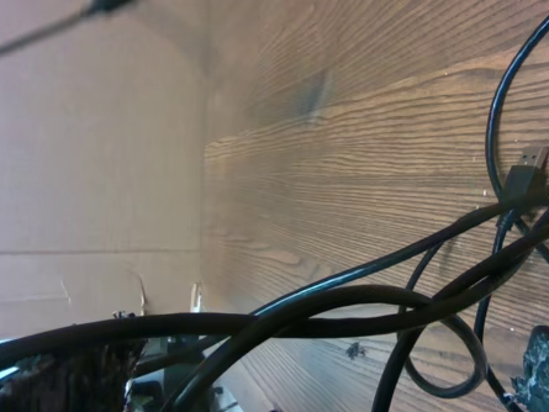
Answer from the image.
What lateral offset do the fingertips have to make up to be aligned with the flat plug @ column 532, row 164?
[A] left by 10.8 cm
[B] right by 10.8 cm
[B] right by 10.8 cm

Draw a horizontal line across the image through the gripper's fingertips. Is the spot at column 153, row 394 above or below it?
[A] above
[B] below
[B] below

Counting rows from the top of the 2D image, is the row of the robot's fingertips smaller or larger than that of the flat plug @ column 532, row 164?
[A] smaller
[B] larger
[B] larger

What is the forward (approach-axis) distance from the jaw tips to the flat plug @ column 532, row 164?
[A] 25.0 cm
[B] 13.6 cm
[B] 13.6 cm

